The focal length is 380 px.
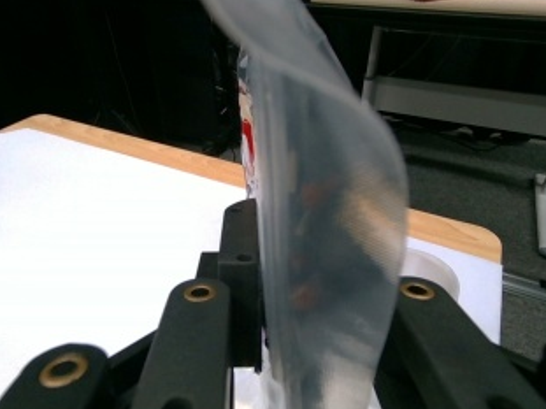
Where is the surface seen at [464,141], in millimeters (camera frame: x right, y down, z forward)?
(958, -318, 1962)

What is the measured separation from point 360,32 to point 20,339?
66.16 inches

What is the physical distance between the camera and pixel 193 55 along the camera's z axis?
1.585 meters

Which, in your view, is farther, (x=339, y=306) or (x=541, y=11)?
(x=541, y=11)

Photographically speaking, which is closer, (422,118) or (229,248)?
(229,248)

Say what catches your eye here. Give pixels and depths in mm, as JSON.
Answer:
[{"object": "bag", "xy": [320, 204], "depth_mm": 63}]

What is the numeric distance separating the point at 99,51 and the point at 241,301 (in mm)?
1601

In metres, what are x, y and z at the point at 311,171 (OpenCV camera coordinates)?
(0.006, -0.005, 0.062)

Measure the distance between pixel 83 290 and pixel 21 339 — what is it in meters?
0.061

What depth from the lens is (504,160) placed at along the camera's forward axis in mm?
1820

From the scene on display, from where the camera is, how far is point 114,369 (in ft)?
0.204

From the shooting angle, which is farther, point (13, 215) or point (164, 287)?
point (13, 215)

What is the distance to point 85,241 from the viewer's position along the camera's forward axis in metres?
0.399

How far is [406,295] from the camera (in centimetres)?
7.4

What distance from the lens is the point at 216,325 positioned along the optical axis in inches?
2.48

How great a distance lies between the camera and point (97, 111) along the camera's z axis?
1553 mm

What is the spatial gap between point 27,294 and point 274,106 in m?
0.375

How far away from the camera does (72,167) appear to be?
0.516 metres
